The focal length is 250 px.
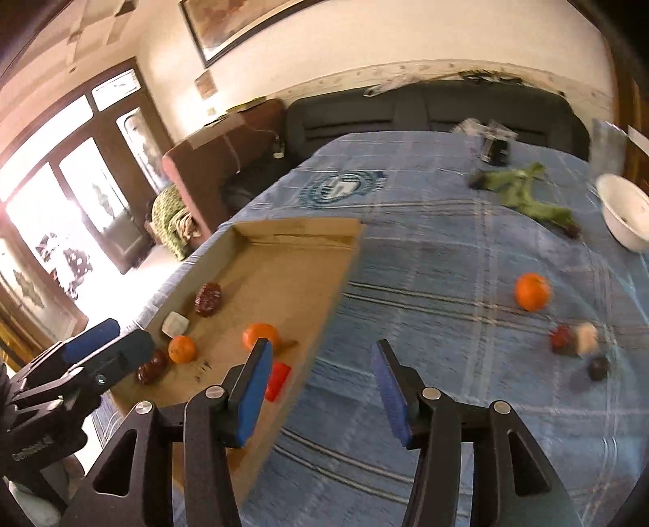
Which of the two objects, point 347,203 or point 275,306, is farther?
point 347,203

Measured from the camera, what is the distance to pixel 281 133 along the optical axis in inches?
60.53

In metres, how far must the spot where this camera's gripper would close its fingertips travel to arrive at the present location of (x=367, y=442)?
0.09

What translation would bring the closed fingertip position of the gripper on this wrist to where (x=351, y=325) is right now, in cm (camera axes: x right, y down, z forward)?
(2.6, 0.5, 9.5)

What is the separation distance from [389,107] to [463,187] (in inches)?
42.71

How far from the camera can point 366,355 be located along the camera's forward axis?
7.82 inches

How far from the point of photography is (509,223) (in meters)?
0.23

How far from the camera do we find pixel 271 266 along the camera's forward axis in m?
0.31

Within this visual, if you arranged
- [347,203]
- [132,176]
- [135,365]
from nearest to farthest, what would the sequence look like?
[135,365] < [347,203] < [132,176]

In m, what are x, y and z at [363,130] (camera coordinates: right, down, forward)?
(0.240, -0.845, 1.218)

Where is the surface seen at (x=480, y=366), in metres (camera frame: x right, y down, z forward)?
(0.125, 0.068, 0.158)

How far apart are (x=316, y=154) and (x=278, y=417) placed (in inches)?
23.37

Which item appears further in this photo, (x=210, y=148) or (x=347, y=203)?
(x=210, y=148)

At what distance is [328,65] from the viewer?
3.987 feet

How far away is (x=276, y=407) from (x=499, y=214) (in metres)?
0.32

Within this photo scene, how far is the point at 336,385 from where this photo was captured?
187 mm

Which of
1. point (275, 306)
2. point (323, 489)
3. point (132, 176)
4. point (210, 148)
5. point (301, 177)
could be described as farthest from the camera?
point (132, 176)

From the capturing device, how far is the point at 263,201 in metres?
0.45

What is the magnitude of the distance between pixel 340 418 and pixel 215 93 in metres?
2.76

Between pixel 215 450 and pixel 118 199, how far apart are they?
3482 millimetres

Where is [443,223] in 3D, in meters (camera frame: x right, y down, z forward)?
(0.150, -0.069, 0.272)

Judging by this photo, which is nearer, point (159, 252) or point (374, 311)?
point (374, 311)

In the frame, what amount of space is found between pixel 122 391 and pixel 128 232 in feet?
10.70

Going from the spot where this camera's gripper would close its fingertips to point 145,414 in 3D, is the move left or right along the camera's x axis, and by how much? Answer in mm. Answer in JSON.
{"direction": "left", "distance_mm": 59}

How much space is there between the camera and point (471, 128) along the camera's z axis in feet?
2.15

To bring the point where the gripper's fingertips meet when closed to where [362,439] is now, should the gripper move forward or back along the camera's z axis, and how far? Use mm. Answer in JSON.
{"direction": "forward", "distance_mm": 22}

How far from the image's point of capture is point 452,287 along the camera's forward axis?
8.50 inches
